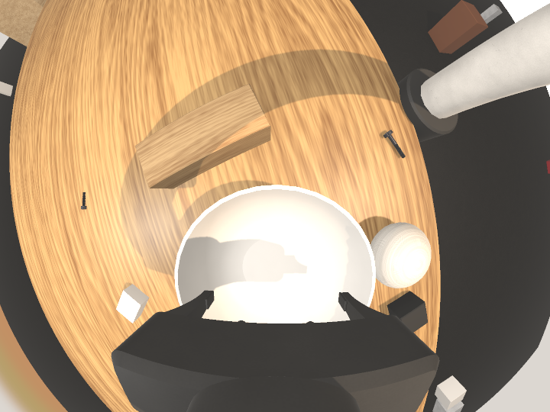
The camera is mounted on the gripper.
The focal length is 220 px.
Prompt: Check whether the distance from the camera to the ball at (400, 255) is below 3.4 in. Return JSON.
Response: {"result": false}

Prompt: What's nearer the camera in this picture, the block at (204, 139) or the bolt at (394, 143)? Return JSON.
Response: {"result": "block"}

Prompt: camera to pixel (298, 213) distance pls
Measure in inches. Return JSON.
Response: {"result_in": 7.7}

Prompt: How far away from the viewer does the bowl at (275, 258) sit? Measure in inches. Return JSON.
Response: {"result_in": 8.6}

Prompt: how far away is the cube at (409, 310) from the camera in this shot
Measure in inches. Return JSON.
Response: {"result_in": 7.7}

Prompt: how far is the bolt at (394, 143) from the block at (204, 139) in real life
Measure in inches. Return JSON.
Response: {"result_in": 7.6}

